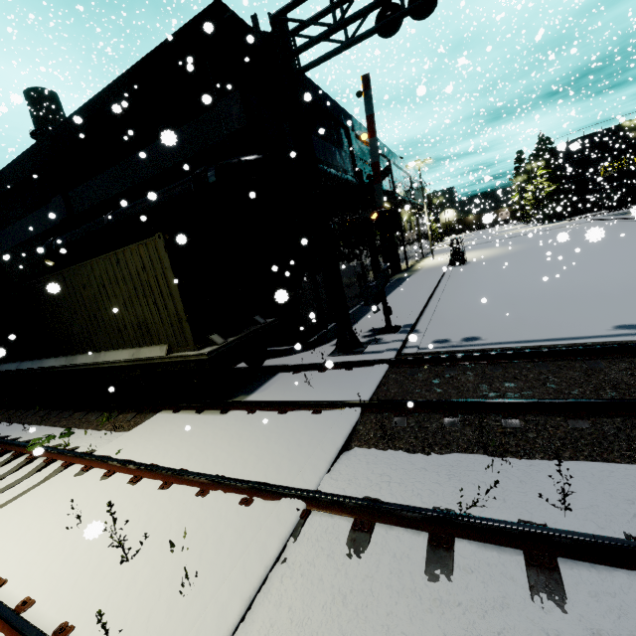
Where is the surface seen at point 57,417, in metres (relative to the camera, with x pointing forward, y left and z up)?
(9.88, 8.11, -3.10)

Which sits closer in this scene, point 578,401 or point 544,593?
point 544,593

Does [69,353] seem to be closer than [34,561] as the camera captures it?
No

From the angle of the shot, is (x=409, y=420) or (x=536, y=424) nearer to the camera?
(x=536, y=424)

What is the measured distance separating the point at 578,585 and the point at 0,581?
601cm

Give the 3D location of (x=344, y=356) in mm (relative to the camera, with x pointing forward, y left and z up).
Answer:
(9164, -759, -1103)

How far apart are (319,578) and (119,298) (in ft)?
25.0

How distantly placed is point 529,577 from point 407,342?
726 cm

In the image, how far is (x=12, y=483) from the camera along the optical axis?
6227 millimetres

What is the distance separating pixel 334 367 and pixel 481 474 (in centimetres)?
474

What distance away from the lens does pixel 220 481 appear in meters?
4.49

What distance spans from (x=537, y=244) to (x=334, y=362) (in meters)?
28.2

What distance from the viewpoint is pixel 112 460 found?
5.72 m

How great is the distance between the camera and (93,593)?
132 inches

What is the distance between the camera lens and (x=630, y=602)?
92.6 inches

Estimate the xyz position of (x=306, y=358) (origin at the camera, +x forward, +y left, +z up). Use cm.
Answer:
(977, 35, -124)

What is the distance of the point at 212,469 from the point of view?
5090 mm

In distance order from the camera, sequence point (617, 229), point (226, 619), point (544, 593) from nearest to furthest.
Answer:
point (544, 593) → point (226, 619) → point (617, 229)

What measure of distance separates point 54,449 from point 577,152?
71.4 metres

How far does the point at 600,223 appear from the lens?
34.5 metres

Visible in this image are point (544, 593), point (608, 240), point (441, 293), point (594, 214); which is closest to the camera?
point (544, 593)

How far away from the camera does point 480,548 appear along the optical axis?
9.75 ft

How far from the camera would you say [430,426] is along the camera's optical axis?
199 inches
